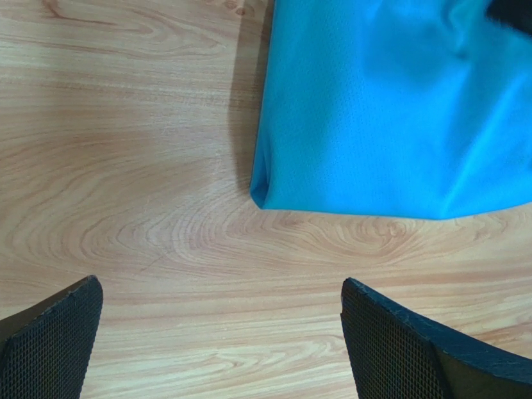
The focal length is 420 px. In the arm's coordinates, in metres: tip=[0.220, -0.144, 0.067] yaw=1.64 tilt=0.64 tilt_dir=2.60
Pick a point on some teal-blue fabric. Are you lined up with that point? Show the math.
Teal-blue fabric: pixel (431, 117)
Where the gripper would land if it went straight down: (171, 232)
Error right in the picture ≈ 0.129 m
Error up in the picture ≈ 0.053 m
Picture right, in the arm's axes = (cos(yaw), sin(yaw)) = (cos(1.64), sin(1.64)) = (-0.069, 0.998)
Picture up, in the arm's axes = (-sin(yaw), cos(yaw)) = (-0.998, -0.069)
Move = error right × picture right + error up × picture up = 0.129 × (-0.069, 0.998) + 0.053 × (-0.998, -0.069) = (-0.062, 0.125) m
Goal = tip + move = (0.220, -0.144) + (-0.062, 0.125) = (0.158, -0.019) m
Distance to move = √((-0.062)² + 0.125²) = 0.140 m
Lined up (within 0.02 m)? 0.140 ≥ 0.02, so no
